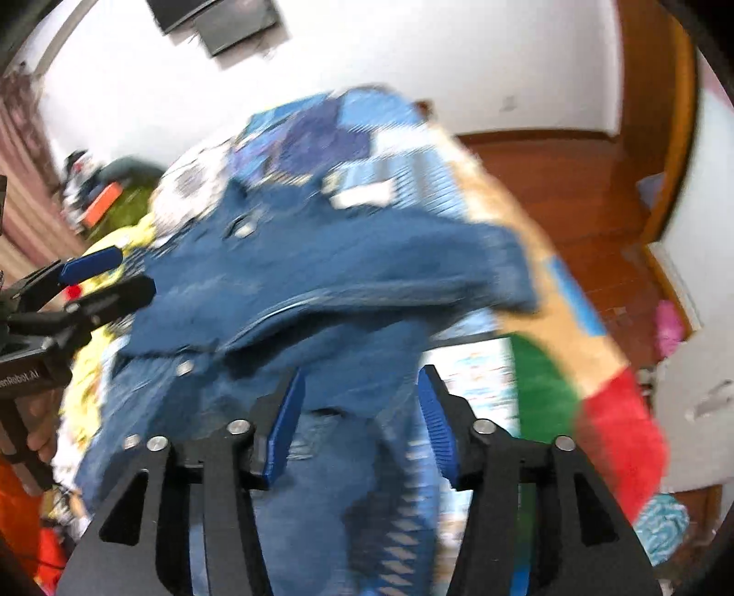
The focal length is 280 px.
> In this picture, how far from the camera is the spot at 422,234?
~22.9cm
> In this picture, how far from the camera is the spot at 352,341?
~20.7cm
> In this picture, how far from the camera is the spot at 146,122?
~112.3cm
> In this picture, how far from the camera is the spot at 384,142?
~52.7cm
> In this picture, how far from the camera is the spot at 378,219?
~26.4cm
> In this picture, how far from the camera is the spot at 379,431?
~17.4cm
